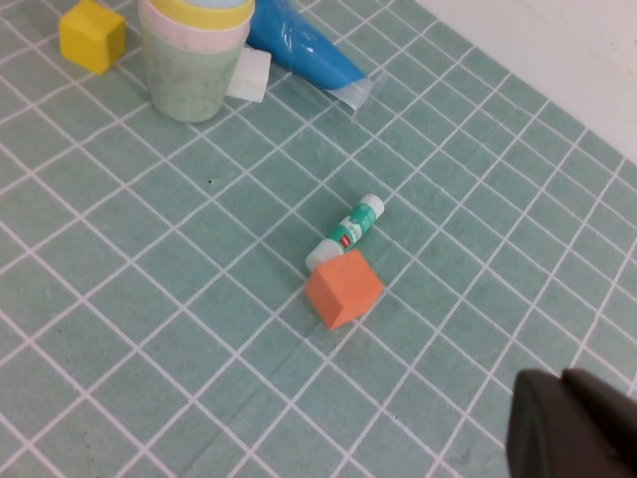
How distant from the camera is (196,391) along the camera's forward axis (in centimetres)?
38.4

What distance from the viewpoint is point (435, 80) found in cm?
61.8

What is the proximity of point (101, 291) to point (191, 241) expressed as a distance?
0.072 metres

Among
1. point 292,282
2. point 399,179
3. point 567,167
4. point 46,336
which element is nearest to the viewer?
point 46,336

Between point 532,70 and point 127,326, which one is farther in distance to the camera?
point 532,70

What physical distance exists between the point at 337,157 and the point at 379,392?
20.8 centimetres

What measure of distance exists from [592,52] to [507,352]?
13.05 inches

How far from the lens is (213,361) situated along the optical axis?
0.397 meters

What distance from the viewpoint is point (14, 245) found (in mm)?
402

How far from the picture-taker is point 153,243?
429mm

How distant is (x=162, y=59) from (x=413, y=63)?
289mm

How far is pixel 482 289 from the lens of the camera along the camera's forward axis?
49.2cm

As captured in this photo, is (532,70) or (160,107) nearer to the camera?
(160,107)

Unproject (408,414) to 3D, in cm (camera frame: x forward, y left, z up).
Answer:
(41.6, -6.7, -11.6)

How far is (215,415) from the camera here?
0.379 meters

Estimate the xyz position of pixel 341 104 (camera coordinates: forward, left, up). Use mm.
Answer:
(556, -28, 132)

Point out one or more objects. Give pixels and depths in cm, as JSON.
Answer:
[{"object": "small white block", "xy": [250, 75], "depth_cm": 51.0}]

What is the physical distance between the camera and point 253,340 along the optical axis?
412 mm
